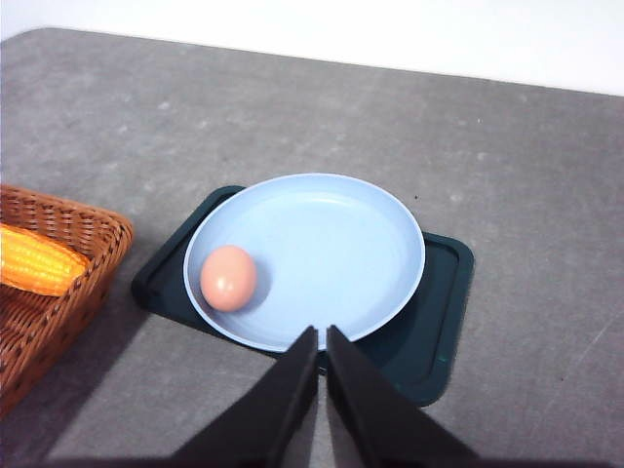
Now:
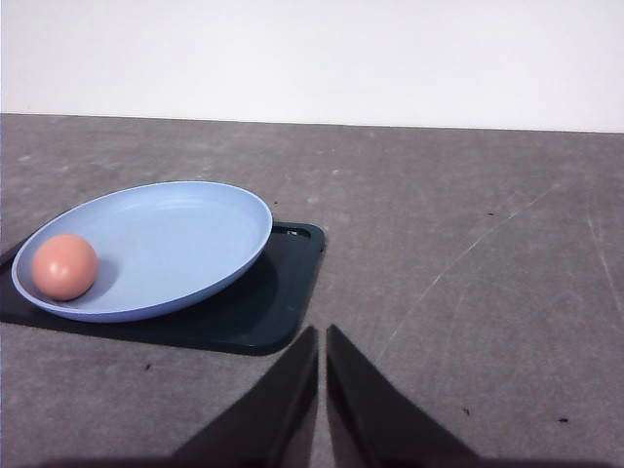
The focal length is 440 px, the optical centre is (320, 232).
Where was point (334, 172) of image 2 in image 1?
[480, 156]
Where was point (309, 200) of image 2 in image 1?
[453, 198]
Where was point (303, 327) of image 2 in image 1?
[452, 379]
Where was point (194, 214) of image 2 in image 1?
[337, 214]
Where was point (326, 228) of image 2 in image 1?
[473, 243]
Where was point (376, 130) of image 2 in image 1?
[529, 90]
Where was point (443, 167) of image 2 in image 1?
[610, 161]
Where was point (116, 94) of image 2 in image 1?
[244, 26]
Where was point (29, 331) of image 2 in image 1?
[200, 336]
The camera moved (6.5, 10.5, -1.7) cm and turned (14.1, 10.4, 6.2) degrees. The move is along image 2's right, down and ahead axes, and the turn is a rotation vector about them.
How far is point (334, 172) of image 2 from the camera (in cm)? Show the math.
Same point in image 1: (480, 156)
Lens distortion: small
Corrected for the turn = (480, 156) rotated by (-14.1, -10.4, -6.2) degrees = (390, 255)
Disparity in y = 255 - 172 = 83 px
Pixels from centre = 255 - 232 = 23 px
Depth = (focal length * move down - pixels from centre * move ahead) / disparity = (440 * 10.5 - 23 * (-1.7)) / 83 = (4620 - (-39.1)) / 83 = 4659.1 / 83 = 56.1 cm
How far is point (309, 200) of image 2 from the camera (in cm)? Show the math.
Same point in image 1: (453, 198)
Lens distortion: small
Corrected for the turn = (453, 198) rotated by (-14.1, -10.4, -6.2) degrees = (372, 297)
Disparity in y = 297 - 200 = 97 px
Pixels from centre = 297 - 232 = 65 px
Depth = (focal length * move down - pixels from centre * move ahead) / disparity = (440 * 10.5 - 65 * (-1.7)) / 97 = (4620 - (-110.5)) / 97 = 4730.5 / 97 = 48.8 cm
